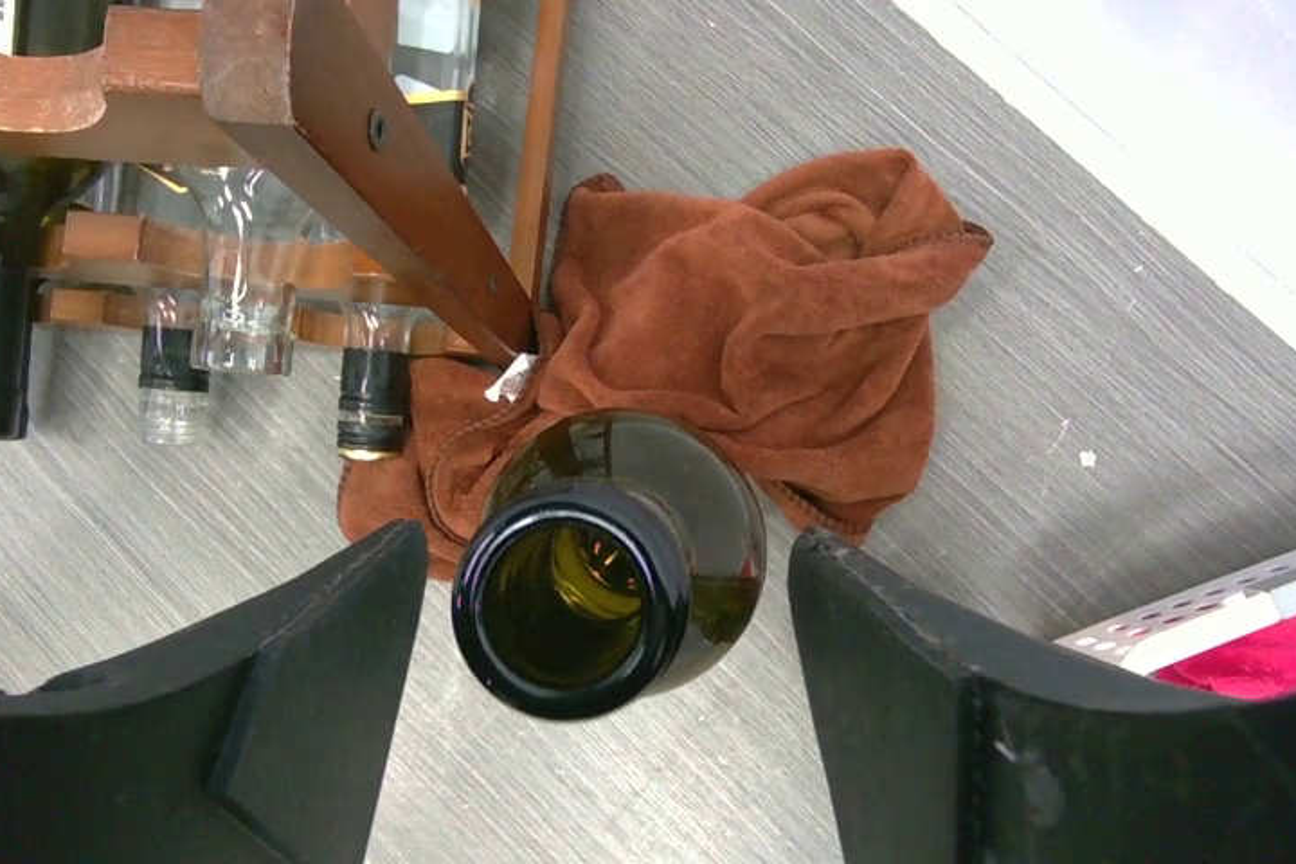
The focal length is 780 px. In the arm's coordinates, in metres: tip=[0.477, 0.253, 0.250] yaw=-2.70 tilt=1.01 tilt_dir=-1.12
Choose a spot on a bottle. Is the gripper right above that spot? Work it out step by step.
Bottle: at (666, 566)
Spot straight below the gripper: (601, 535)
Error right in the image ≈ 0.010 m
Error up in the image ≈ -0.005 m
Image right, in the arm's axes = (cos(yaw), sin(yaw)) = (cos(-2.70), sin(-2.70)) = (-0.904, -0.427)
Image up, in the arm's axes = (-sin(yaw), cos(yaw)) = (0.427, -0.904)
Move = error right × image right + error up × image up = 0.010 × (-0.904, -0.427) + (-0.005) × (0.427, -0.904) = (-0.011, 0.000) m
Goal = tip + move = (0.477, 0.253) + (-0.011, 0.000) = (0.466, 0.253) m
Distance to move = √((-0.011)² + 0.000²) = 0.011 m
Lined up (within 0.02 m)? 0.011 < 0.02, so yes
